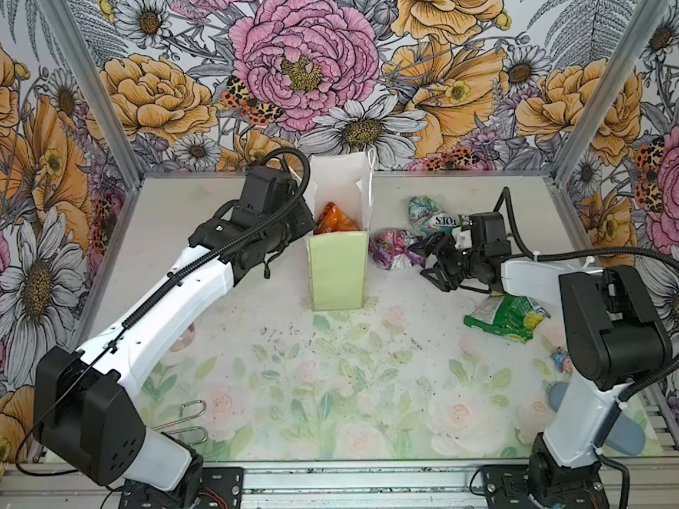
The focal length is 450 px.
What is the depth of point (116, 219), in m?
1.199
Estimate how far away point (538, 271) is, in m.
0.650
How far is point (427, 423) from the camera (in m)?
0.828
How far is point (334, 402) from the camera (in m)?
0.853
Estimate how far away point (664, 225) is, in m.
0.903
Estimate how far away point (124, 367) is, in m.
0.433
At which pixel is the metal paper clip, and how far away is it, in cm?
(169, 426), 82.6 cm
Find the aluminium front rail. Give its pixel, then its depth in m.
(415, 494), 0.769 m
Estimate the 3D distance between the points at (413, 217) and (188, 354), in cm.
60.0
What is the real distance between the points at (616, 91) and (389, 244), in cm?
63.6
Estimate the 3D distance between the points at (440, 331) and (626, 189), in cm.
53.9
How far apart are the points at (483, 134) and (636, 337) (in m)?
0.757
